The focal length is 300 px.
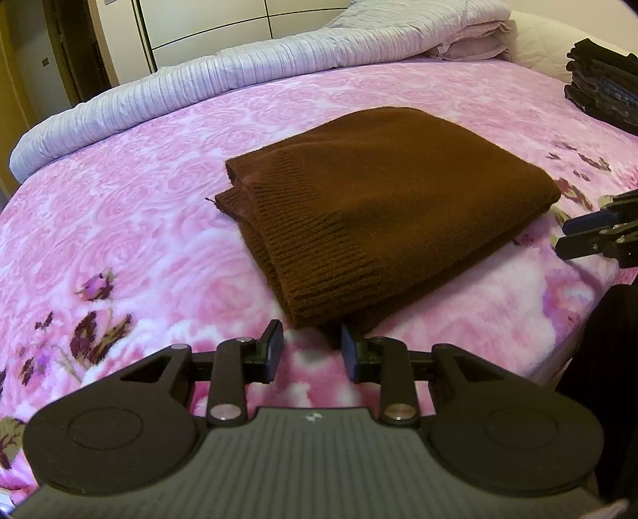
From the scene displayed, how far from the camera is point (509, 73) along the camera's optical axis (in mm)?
693

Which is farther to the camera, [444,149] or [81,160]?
[81,160]

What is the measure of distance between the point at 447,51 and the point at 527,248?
3.234 ft

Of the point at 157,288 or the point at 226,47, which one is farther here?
the point at 226,47

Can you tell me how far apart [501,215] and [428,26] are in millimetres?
928

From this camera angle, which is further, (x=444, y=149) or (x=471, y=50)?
(x=471, y=50)

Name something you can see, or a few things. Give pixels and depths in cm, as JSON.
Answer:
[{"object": "brown knit sweater", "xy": [383, 207], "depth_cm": 17.9}, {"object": "rolled pale quilt", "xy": [223, 75], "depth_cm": 67.0}, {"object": "pink floral blanket", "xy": [132, 223], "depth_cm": 29.3}]

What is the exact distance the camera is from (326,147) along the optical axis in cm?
25.4

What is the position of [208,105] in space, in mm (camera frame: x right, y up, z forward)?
(-262, 363, 634)

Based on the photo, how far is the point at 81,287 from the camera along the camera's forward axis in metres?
0.219

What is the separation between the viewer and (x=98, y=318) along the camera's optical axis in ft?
0.620

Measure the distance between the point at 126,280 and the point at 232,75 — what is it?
68.3 cm

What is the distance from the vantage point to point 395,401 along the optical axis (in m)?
0.064

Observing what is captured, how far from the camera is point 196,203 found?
0.979ft

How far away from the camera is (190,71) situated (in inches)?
25.81

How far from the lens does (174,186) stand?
0.344 metres

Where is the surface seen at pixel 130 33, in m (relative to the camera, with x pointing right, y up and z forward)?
(-1.186, 1.423, 1.236)

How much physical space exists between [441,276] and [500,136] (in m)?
0.307
